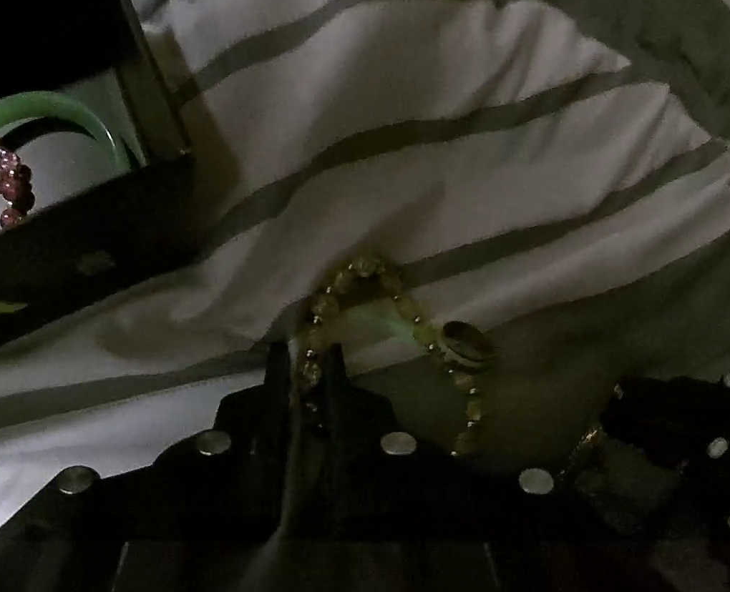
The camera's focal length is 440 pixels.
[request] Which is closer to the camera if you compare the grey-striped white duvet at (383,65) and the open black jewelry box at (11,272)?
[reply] The open black jewelry box is closer to the camera.
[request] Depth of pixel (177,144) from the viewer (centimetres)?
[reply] Roughly 7.2 centimetres.
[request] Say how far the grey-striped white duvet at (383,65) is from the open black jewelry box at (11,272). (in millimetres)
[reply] Straight line: 117 millimetres.
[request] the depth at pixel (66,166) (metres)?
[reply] Its depth is about 0.117 metres.
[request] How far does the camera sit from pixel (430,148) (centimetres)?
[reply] About 14.8 centimetres from the camera.
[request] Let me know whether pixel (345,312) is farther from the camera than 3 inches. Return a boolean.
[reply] true
